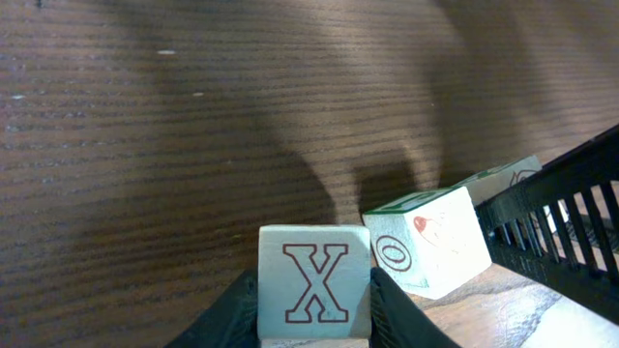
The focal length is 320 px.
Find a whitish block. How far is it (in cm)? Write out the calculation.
Pixel: (312, 256)
Endpoints: (258, 282), (368, 282)
Apparent size = 368 - 258 = 110 px
Actual size ≈ 2.9 cm
Depth = focal length · actual size / apparent size = 320 · 2.9 / 110 = 8.4 cm
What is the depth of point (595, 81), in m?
0.211
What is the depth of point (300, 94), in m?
0.127
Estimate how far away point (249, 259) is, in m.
0.110
